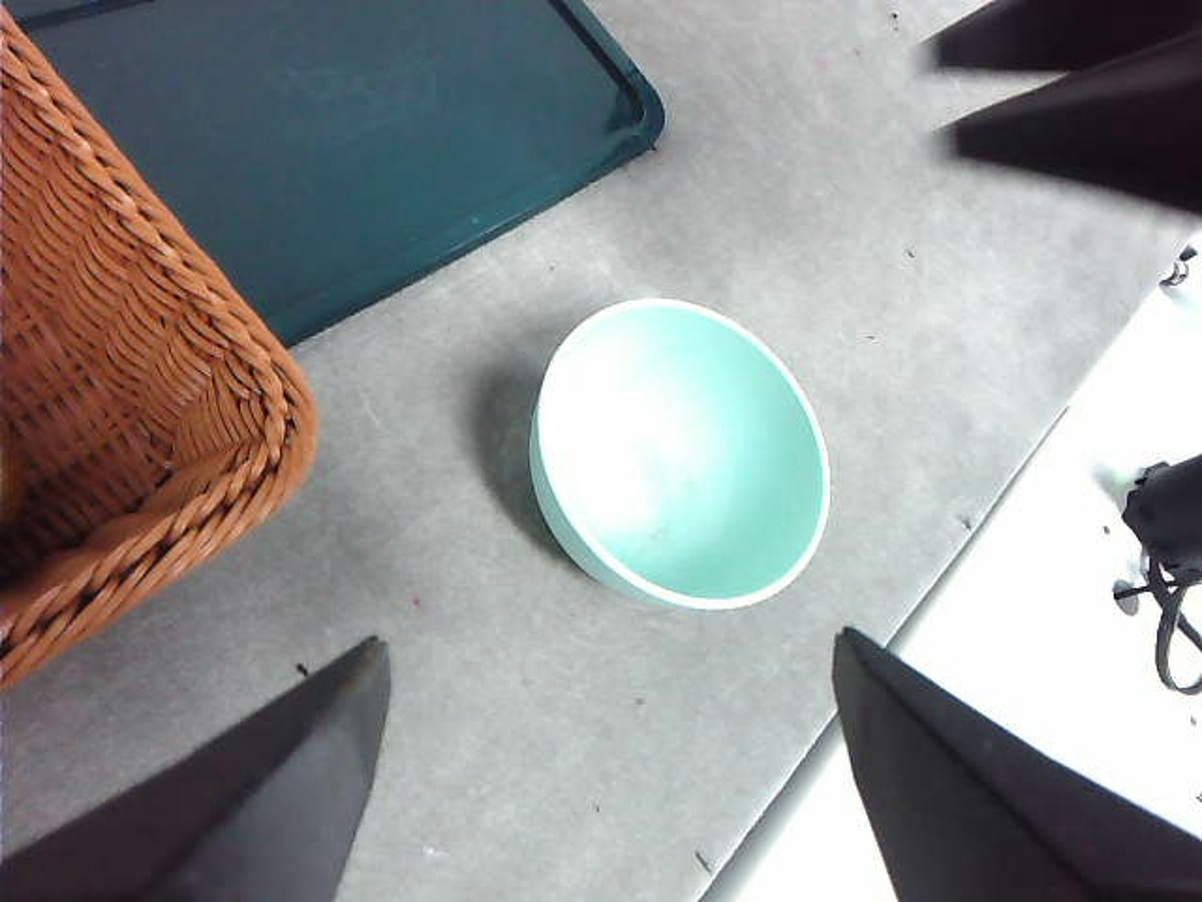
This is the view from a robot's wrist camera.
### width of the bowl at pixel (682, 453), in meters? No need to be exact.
0.12

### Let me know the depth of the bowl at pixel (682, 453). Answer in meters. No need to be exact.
0.38

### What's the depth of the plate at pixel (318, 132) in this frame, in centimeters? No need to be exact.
35

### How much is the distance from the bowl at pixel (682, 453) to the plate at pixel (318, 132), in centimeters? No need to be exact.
20

